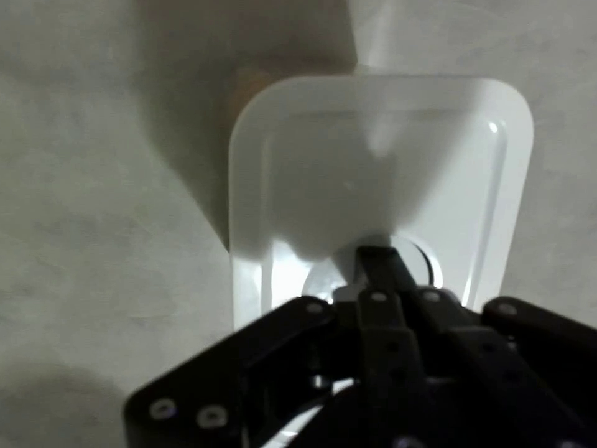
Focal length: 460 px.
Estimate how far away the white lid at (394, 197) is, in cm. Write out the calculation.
Actual size ~ 10.7 cm
Edge pixels: (229, 203), (522, 194)
Size in the image = sqrt((522 - 229)**2 + (203 - 194)**2) = 293 px
Distance = focal length * actual size / size in the image = 460 * 10.7 / 293 = 16.8 cm
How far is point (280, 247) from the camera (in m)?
0.163
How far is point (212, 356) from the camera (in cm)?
10.0
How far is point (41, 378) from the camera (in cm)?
35.2
